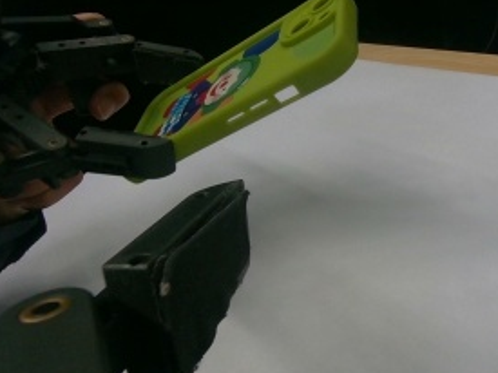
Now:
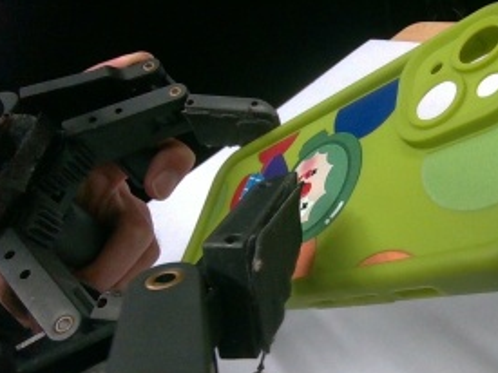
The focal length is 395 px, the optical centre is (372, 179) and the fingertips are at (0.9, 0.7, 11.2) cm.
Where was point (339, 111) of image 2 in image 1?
[247, 49]
